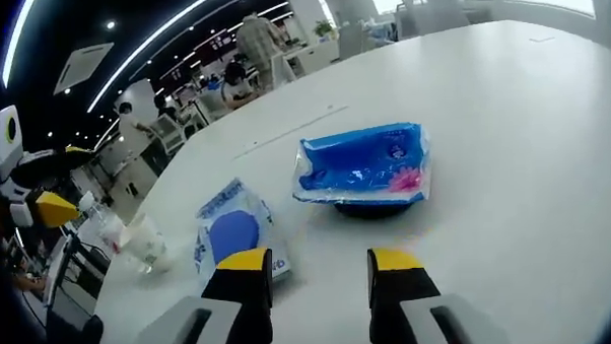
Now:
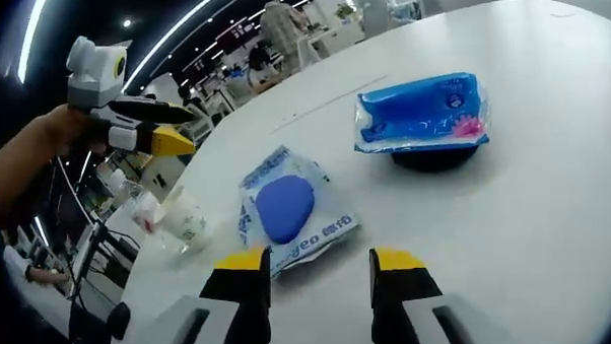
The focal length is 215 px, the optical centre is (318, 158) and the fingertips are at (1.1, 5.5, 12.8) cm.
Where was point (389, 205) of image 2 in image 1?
[322, 252]
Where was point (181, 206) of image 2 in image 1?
[144, 232]
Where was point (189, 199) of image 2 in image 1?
[151, 225]
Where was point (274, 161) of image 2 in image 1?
[228, 194]
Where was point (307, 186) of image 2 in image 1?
[253, 223]
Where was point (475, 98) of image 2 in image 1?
[418, 150]
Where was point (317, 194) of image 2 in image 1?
[261, 233]
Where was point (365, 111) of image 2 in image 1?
[306, 157]
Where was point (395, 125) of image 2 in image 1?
[334, 174]
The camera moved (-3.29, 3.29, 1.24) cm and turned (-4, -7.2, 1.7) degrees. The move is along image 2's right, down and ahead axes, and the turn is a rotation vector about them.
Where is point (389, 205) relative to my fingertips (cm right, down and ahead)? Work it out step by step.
Same point in image 1: (322, 252)
Lens distortion: small
With the camera's turn undone = (322, 252) rotated by (4, 7.2, -1.7) degrees = (351, 235)
Shift in x = 351 − 389 = -38 px
Pixels from centre = 351 − 318 = 33 px
Depth = (focal length × move right − pixels from centre × move ahead) / shift = (215 × (-3.29) − 33 × 1.24) / (-38) = (-707.35 − 40.92) / (-38) = -748.27 / (-38) = 19.7 cm
Right of the camera ≈ 6.8 cm
Down from the camera ≈ 4.6 cm
Offset = (right, down, depth) − fingertips = (6.8, 4.6, 19.7) − (1.1, 5.5, 12.8) = (5.7, -0.9, 6.9) cm
Is that point where the fingertips would close? no
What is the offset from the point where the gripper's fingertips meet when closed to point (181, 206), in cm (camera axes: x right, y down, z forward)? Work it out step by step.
Same point in image 1: (144, 232)
Lens distortion: too large to triangulate
Estimated depth ≈ 24.7 cm
Right of the camera ≈ -18.9 cm
Down from the camera ≈ 6.6 cm
Offset = (right, down, depth) − fingertips = (-18.9, 6.6, 24.7) − (1.1, 5.5, 12.8) = (-20.0, 1.1, 11.9) cm
Is that point where the fingertips would close? no
